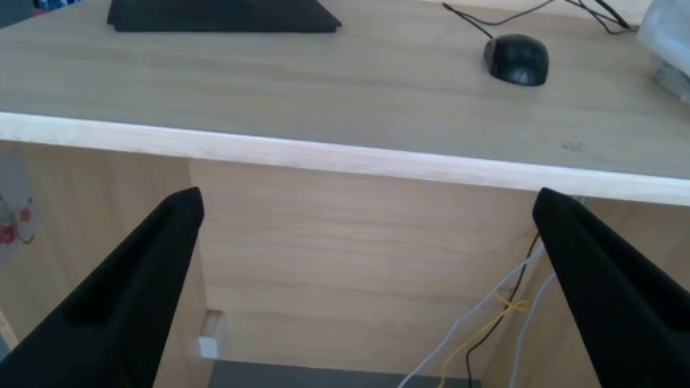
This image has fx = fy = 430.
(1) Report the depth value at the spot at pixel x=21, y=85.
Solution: ~272 mm
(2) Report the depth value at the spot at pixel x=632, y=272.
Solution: ~95 mm
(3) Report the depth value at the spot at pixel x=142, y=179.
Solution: ~594 mm
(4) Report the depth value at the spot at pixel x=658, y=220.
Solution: ~597 mm
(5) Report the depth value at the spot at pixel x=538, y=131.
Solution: ~293 mm
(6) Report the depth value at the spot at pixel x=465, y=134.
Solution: ~276 mm
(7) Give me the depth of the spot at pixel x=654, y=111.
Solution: ~351 mm
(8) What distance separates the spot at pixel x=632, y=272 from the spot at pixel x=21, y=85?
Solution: ~335 mm
